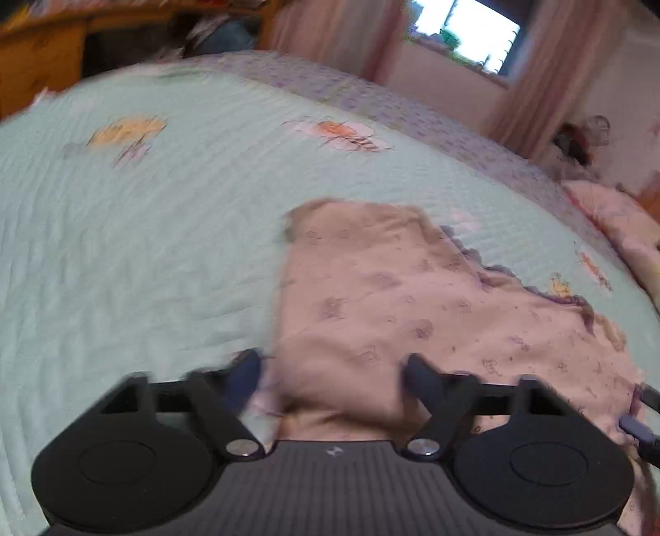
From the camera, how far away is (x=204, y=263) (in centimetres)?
20.3

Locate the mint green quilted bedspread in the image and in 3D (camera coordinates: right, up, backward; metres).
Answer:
(123, 247), at (-0.152, 0.027, -0.183)

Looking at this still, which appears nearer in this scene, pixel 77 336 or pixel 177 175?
pixel 77 336

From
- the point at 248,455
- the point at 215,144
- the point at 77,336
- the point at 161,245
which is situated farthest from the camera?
the point at 215,144

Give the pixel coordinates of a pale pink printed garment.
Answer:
(412, 305)

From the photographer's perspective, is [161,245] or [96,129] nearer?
[161,245]

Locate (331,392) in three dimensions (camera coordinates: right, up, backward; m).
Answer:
(-0.002, -0.049, -0.136)

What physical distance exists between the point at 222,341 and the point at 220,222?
0.386 ft

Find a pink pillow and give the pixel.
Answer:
[619, 218]

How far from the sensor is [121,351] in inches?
5.33

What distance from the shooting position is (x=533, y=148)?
181.5cm

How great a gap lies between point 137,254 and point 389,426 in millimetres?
193

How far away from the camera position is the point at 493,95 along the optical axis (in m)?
1.784

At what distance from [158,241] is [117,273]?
4.3cm

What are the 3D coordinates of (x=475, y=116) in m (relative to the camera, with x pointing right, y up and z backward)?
(1.069, 1.280, -1.914)

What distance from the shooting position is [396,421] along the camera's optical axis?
13.4 cm

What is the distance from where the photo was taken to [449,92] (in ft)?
6.050

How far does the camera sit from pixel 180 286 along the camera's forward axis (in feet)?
0.597

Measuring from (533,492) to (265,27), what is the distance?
221.4cm

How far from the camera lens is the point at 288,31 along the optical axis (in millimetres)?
1534
